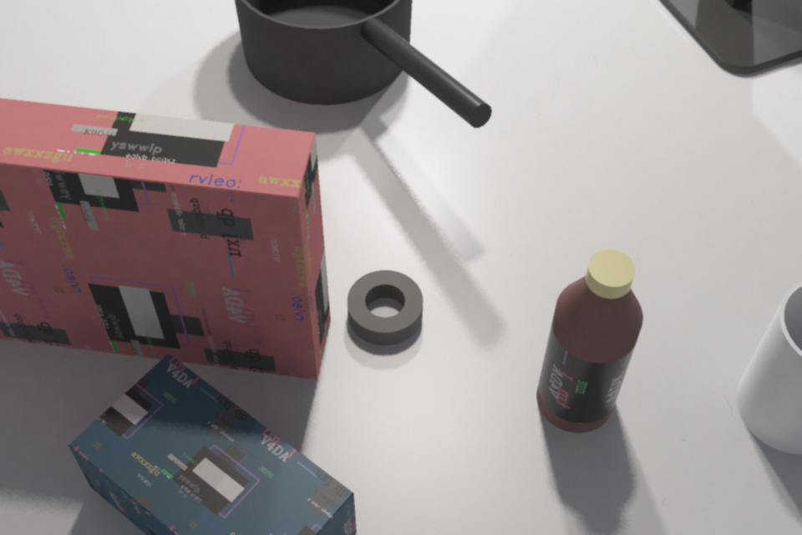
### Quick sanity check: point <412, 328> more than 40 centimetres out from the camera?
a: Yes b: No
a

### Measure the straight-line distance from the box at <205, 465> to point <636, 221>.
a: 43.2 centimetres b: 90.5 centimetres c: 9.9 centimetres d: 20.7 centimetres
a

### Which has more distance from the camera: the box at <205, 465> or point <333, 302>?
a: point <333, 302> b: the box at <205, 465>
a

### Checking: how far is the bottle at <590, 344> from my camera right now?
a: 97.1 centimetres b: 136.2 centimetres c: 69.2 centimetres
c

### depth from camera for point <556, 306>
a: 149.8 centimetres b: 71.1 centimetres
b

